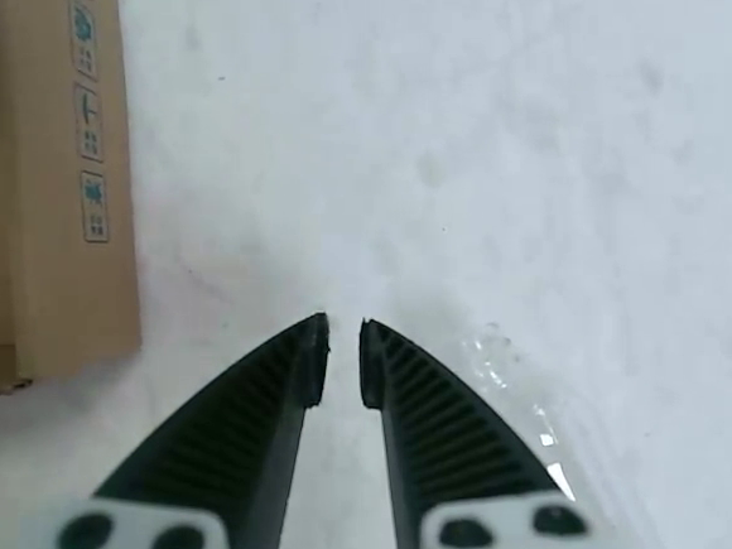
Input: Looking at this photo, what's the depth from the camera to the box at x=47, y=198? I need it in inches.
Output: 5.2 in
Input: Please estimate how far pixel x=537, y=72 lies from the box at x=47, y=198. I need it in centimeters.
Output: 13.6 cm
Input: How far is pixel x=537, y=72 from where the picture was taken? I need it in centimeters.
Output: 16.9 cm
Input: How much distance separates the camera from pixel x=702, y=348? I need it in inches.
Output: 6.4 in
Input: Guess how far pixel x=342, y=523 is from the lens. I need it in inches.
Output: 6.9 in
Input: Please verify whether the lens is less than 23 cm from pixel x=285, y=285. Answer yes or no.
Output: Yes
